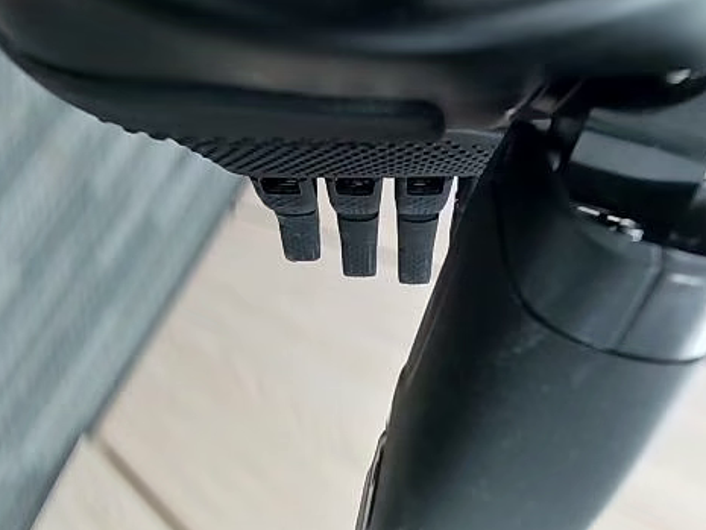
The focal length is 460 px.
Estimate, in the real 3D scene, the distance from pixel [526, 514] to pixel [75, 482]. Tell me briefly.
The 3D distance between pixel [526, 514] and pixel [75, 482] comes to 87.4cm.
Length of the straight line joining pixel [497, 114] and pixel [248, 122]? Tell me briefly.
Between pixel [497, 114] and pixel [248, 122], the distance is 3.3cm.
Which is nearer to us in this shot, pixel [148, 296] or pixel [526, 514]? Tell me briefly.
Depth-wise, of pixel [148, 296] and pixel [526, 514], the nearer is pixel [526, 514].
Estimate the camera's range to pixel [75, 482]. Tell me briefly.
In this image, the depth of pixel [75, 482] is roughly 75.5cm.
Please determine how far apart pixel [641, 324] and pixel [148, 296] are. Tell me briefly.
The distance of pixel [641, 324] from pixel [148, 296] is about 83.3cm.
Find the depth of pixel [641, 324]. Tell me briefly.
The camera sees pixel [641, 324] at a depth of 4.5cm.
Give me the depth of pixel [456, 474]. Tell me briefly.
Pixel [456, 474] sits 6.1cm from the camera.
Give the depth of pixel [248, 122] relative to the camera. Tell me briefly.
The image puts pixel [248, 122] at a depth of 6.3cm.
